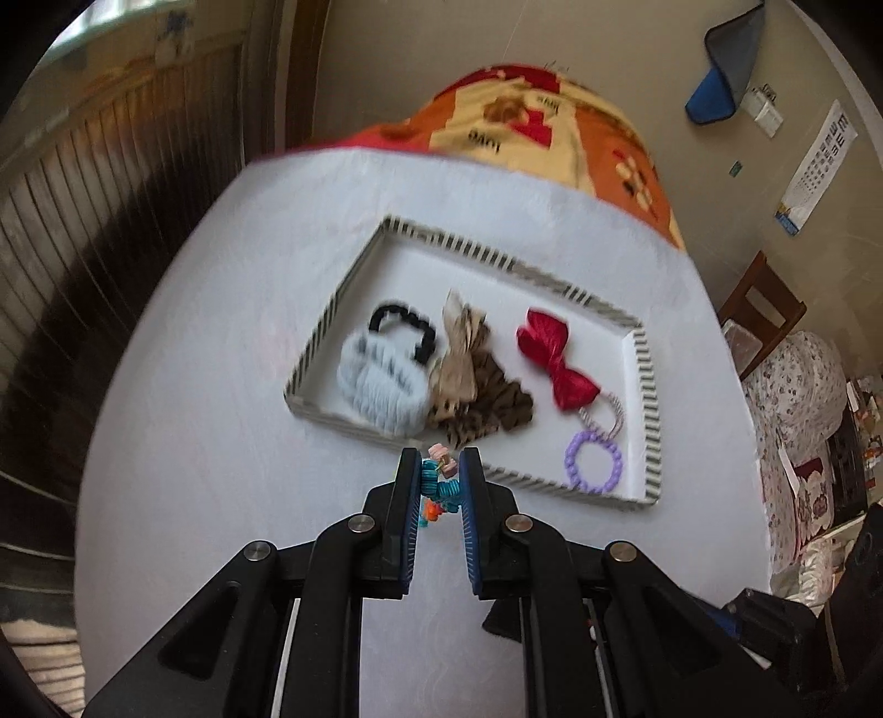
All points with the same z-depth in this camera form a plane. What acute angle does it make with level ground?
34°
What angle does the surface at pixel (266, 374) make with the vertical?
90°
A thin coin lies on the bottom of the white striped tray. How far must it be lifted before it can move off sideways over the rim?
3.3 cm
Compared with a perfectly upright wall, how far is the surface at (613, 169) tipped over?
75°
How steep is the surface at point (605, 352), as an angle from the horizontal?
1°
